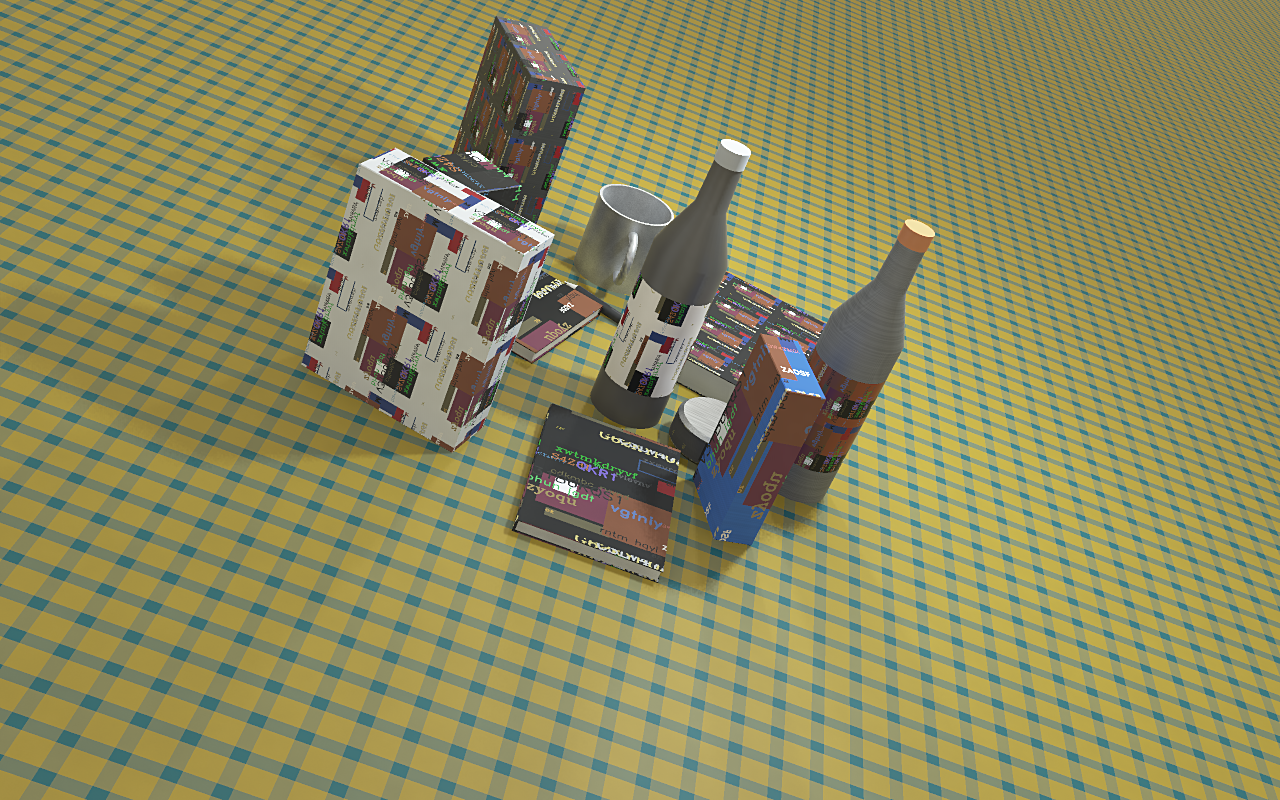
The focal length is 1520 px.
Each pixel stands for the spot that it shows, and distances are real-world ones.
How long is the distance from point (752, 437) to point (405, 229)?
0.359 metres

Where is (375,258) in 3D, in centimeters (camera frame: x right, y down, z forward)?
(-23.1, -12.4, 133.1)

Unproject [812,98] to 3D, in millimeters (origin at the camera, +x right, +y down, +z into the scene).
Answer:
(291, -508, 2564)

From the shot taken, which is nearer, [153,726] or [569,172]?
[153,726]

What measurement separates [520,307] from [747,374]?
0.223m

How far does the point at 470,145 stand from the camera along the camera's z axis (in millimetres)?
1767

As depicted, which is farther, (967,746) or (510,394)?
(510,394)

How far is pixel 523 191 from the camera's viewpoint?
170.5 centimetres

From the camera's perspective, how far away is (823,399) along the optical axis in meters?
1.340

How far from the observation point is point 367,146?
182.6 centimetres

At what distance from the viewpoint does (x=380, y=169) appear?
1305 mm

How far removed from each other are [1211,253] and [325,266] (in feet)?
5.593

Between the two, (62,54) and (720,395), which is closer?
(720,395)

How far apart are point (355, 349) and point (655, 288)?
287mm

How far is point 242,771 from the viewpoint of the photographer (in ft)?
3.307

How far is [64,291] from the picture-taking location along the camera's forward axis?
1.373m

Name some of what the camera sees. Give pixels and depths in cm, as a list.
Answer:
- bottle [856, 364]: 143.3 cm

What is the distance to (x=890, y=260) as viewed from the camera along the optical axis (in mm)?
1409
